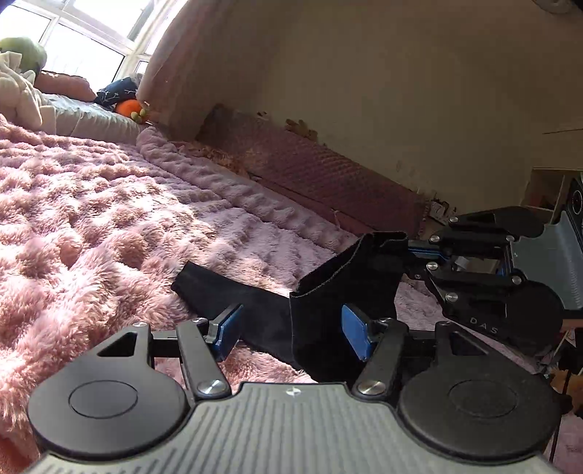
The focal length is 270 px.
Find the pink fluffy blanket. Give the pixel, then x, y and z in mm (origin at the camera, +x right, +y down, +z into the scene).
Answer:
(91, 226), at (-306, -28, 326)

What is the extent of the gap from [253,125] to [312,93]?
63.2cm

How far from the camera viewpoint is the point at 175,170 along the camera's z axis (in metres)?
0.986

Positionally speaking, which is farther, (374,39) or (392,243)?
(374,39)

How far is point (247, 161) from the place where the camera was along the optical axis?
2.030m

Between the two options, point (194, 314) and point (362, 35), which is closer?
point (194, 314)

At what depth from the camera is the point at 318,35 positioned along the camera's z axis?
6.493 feet

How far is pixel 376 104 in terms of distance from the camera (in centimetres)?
212.4

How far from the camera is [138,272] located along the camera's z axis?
0.303 meters

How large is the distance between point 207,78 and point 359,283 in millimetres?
1984

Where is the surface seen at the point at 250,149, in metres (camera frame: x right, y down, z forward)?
(-0.351, -0.753, 2.034)

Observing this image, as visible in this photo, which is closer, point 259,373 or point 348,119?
point 259,373

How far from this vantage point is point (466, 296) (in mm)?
154

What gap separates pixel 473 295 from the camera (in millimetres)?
153

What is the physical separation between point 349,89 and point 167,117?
157.2 centimetres

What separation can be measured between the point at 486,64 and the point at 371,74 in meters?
1.342

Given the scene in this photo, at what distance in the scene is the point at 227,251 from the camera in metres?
0.477

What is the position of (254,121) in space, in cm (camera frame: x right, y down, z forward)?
(-32.5, -99.9, 204.1)
